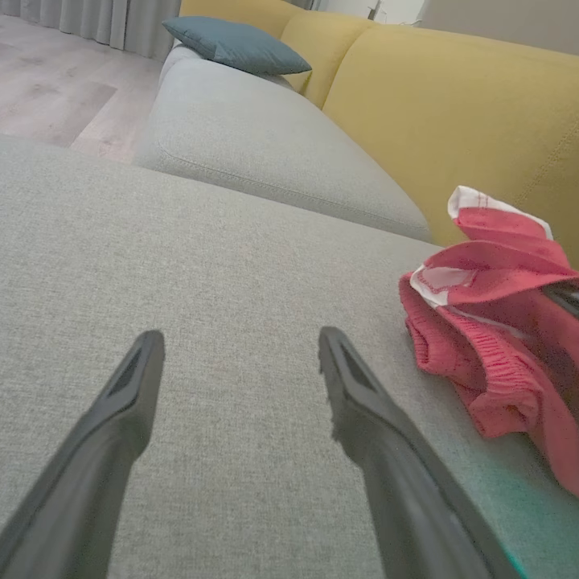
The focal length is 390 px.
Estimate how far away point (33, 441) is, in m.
0.167
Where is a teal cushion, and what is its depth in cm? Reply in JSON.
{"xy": [239, 45], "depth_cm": 151.3}
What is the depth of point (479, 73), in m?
0.779
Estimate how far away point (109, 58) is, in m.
2.754
